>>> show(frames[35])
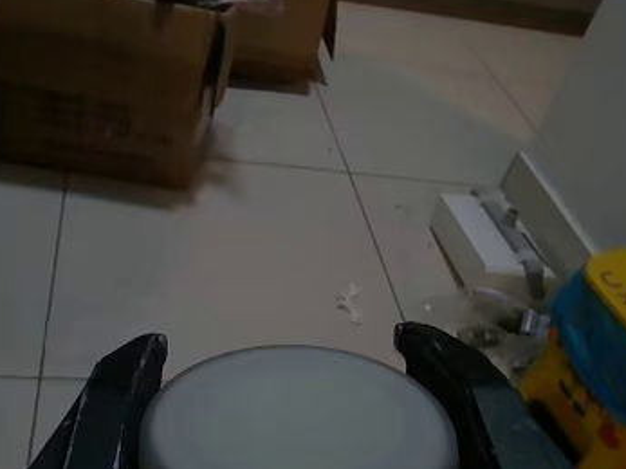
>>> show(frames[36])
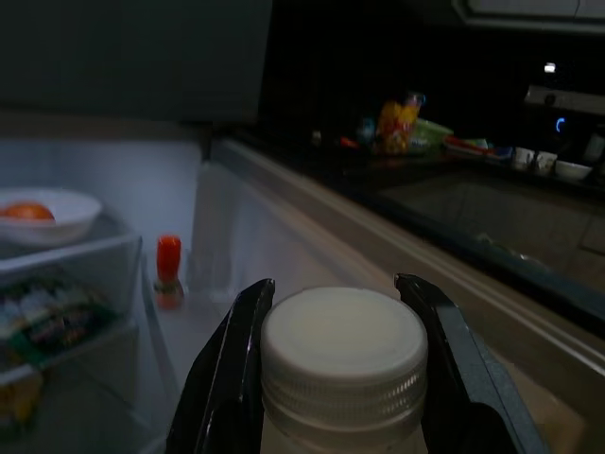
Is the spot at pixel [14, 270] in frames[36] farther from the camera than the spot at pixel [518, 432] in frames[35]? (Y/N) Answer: Y
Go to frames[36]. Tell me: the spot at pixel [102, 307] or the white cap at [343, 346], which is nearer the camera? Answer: the white cap at [343, 346]
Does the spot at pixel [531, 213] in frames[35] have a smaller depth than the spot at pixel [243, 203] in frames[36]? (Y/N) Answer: N
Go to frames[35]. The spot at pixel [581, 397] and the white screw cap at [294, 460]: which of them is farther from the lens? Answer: the spot at pixel [581, 397]
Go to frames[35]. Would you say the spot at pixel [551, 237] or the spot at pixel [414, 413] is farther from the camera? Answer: the spot at pixel [551, 237]
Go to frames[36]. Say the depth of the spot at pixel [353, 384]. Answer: 6.6 cm
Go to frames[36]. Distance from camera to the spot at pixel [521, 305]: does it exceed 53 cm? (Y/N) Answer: N
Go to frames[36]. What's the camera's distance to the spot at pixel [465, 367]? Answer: 7.0 cm
